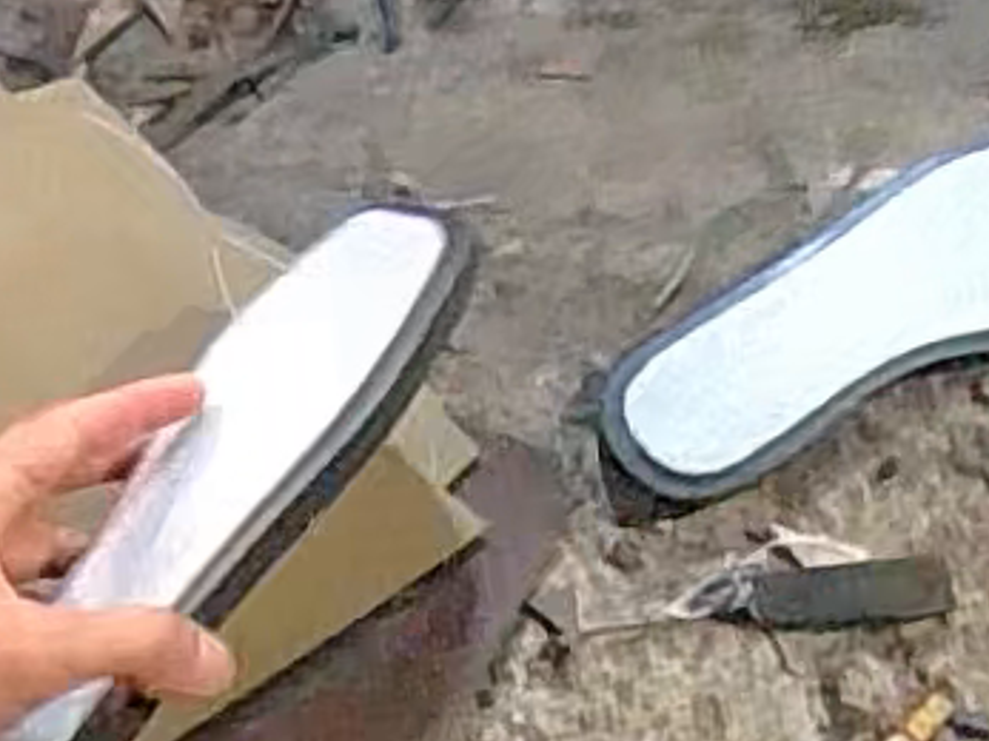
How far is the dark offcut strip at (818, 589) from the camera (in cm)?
57.9
